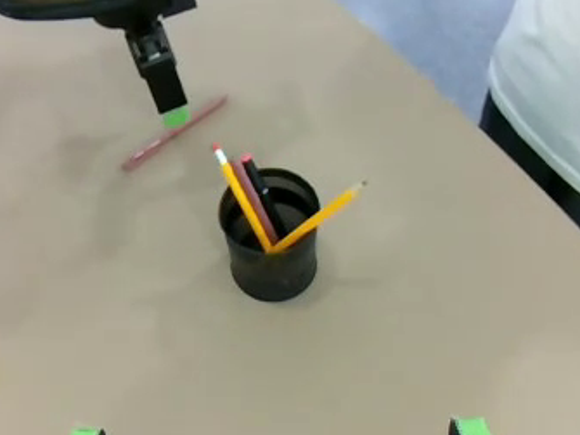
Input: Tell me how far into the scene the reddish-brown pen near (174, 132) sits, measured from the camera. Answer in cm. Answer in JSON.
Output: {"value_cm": 68.0}
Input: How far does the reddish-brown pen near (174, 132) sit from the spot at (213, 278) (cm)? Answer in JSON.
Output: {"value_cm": 18.4}
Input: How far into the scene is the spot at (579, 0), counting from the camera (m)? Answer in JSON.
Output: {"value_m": 0.621}
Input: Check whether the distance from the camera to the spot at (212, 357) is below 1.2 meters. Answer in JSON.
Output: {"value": true}
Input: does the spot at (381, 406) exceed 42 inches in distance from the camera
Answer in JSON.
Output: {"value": false}
